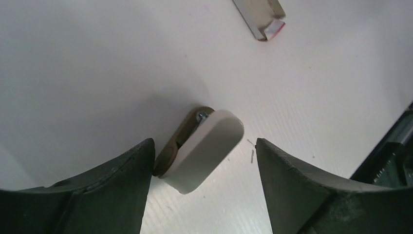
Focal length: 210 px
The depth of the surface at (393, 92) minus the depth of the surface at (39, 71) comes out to 21.3 centimetres.
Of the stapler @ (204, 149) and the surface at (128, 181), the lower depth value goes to the surface at (128, 181).
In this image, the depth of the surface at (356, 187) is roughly 6.3 centimetres.
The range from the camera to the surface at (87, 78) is 13.3 centimetres.
